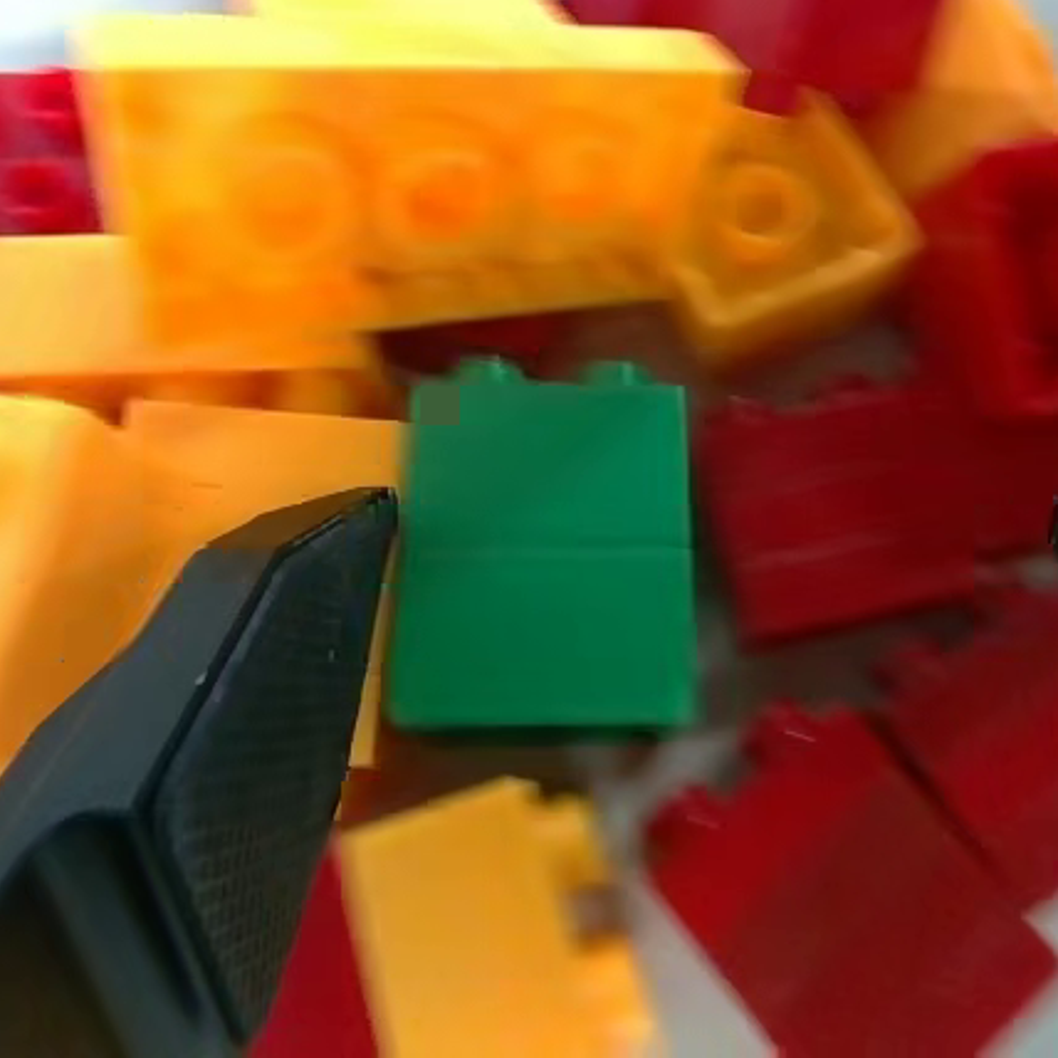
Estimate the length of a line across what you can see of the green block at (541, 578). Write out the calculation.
Real size ≈ 3.7 cm
Opposite edges: (541, 384), (541, 725)
Size in the image = 725 - 384 = 341 px
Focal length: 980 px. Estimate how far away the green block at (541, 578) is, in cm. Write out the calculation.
Depth = focal length · real size / size in the image = 980 · 3.7 / 341 = 10.6 cm
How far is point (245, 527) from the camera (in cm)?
8.3
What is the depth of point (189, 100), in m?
0.09
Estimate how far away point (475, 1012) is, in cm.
9.1
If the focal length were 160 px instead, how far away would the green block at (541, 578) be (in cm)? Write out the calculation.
Depth = focal length · real size / size in the image = 160 · 3.7 / 341 = 1.7 cm
